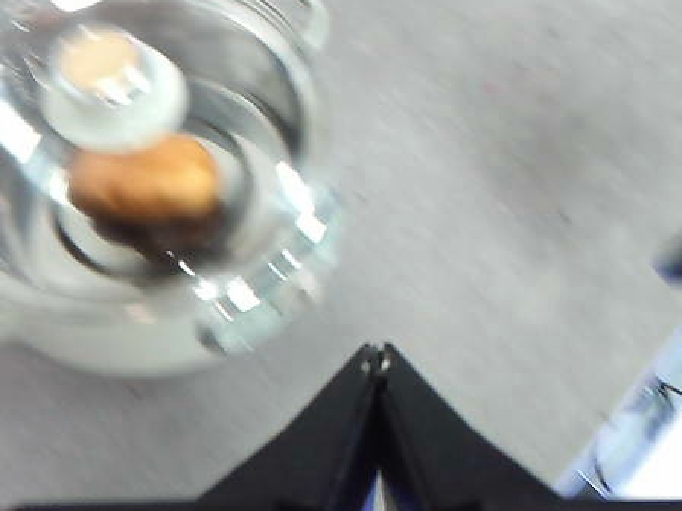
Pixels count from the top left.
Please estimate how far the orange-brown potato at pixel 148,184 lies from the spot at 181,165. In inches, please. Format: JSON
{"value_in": 0.9}

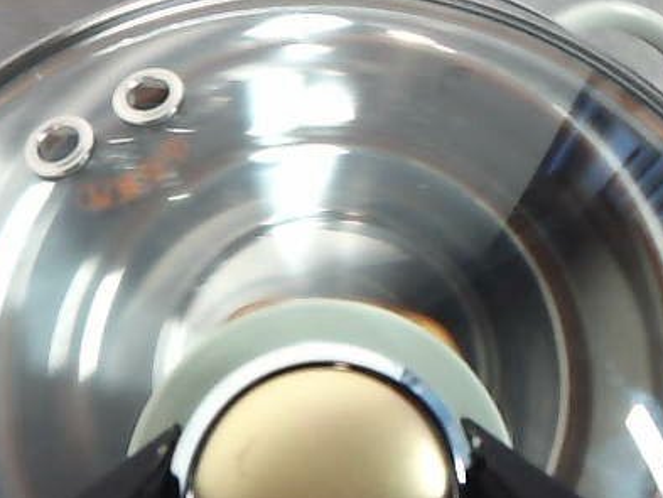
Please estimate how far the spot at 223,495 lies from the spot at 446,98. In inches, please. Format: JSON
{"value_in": 4.9}

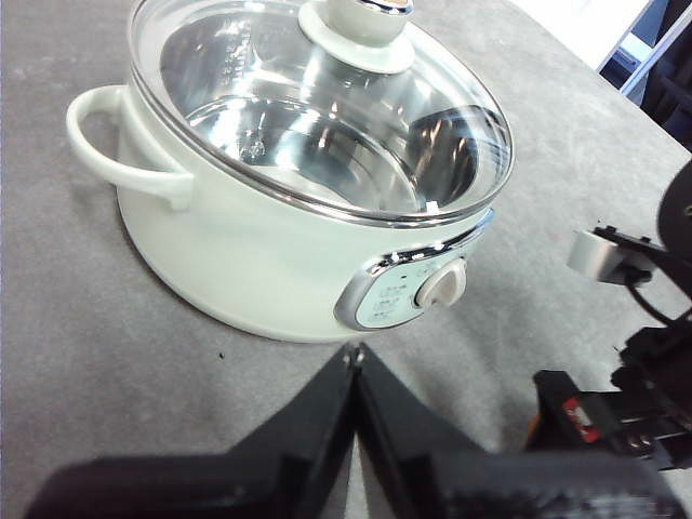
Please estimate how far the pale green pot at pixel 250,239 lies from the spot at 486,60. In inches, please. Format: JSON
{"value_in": 25.8}

